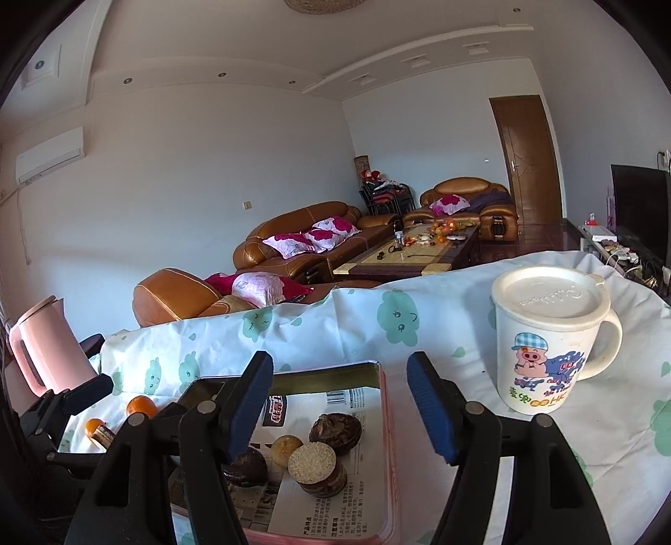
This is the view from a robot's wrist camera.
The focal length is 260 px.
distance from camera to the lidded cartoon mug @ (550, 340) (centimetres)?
11.4
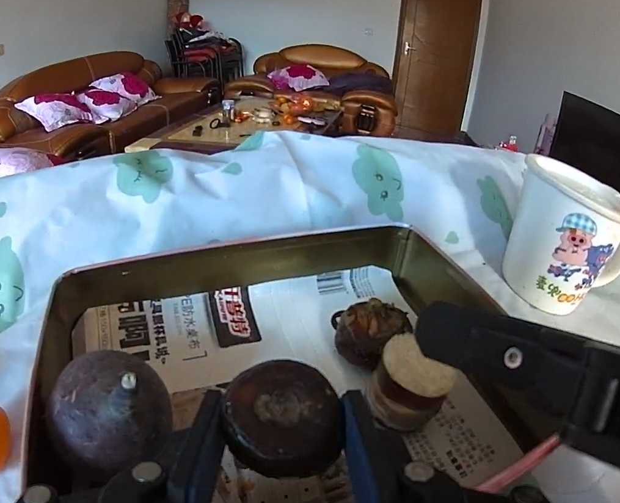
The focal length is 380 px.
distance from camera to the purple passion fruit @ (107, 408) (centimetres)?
9.7
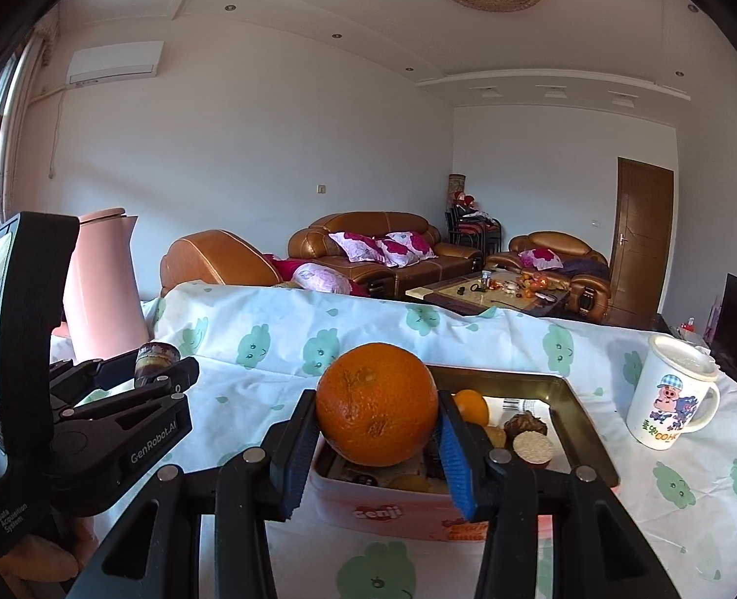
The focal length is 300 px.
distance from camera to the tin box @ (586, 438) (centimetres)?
17.3
